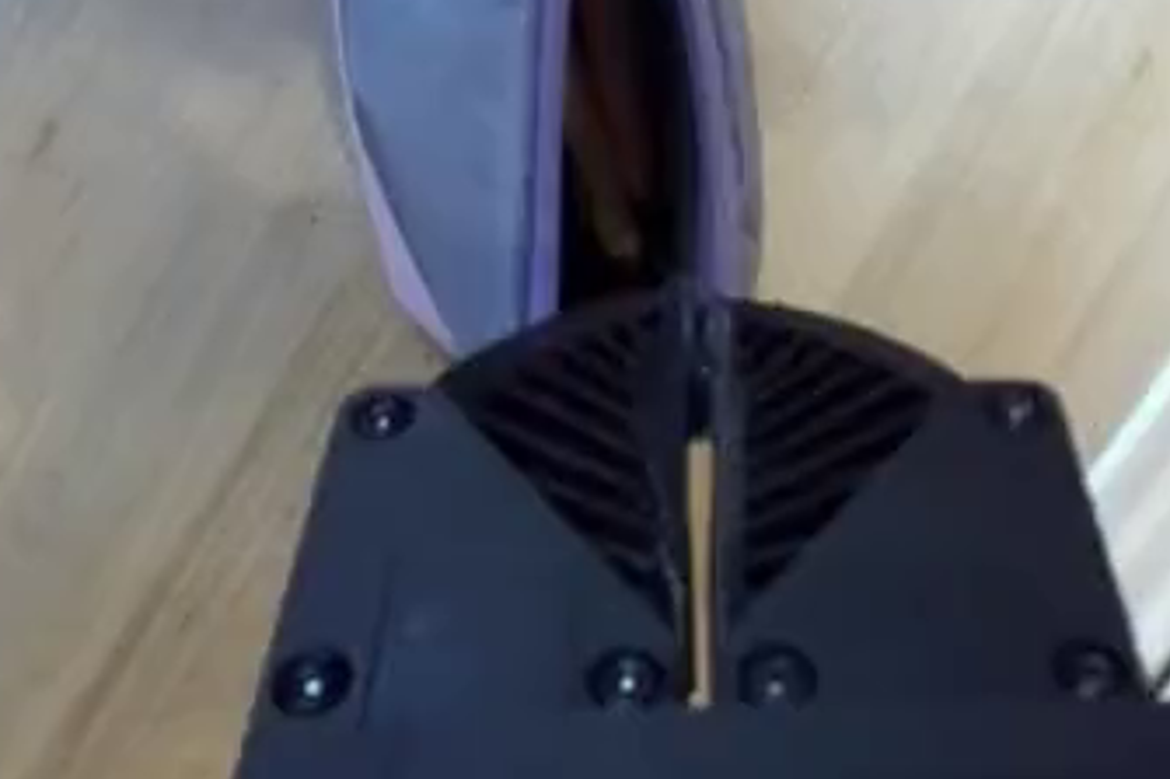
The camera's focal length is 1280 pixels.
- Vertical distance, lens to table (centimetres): 32.1
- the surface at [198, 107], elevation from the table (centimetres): 0.0
